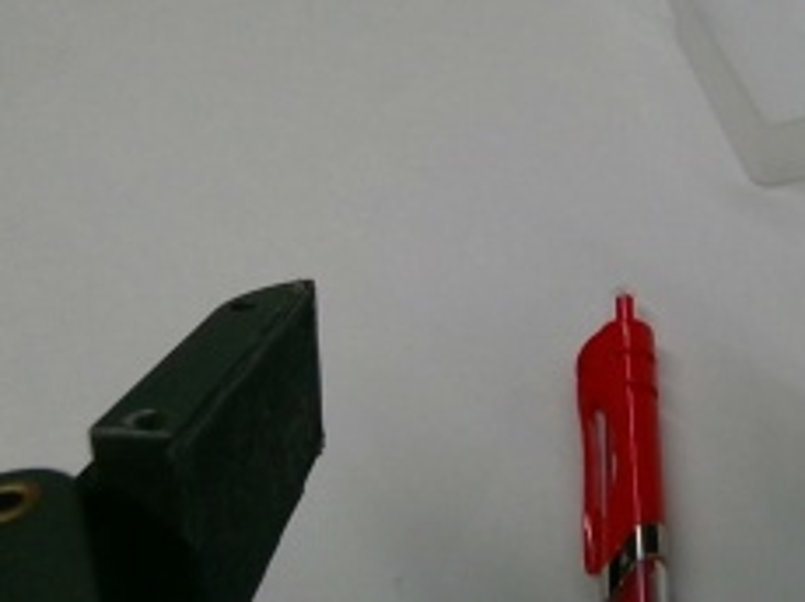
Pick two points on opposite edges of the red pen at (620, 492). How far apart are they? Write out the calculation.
Real span ≈ 1.5 cm
Opposite edges: (583, 494), (664, 490)
Span in the image = √((664 - 583)² + (494 - 490)²) = 81 px
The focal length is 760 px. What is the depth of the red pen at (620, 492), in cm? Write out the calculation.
Distance = focal length × real span / span in the image = 760 × 1.5 / 81 = 14.1 cm
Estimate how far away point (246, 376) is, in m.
0.076
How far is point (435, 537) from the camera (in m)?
0.143
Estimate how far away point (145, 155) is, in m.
0.229
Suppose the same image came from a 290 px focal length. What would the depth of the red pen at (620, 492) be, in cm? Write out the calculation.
Distance = focal length × real span / span in the image = 290 × 1.5 / 81 = 5.4 cm
